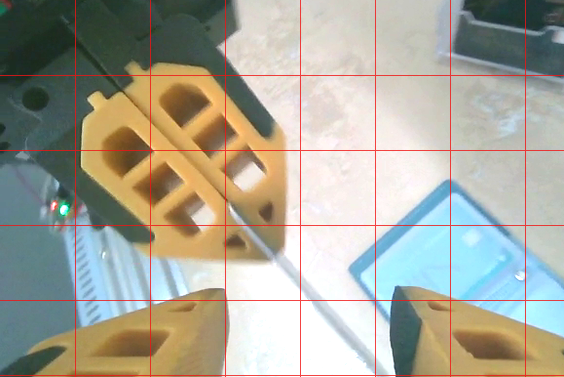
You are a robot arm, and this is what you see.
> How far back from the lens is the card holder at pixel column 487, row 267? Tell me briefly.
Around 254 millimeters.
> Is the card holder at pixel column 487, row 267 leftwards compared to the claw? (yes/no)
No.
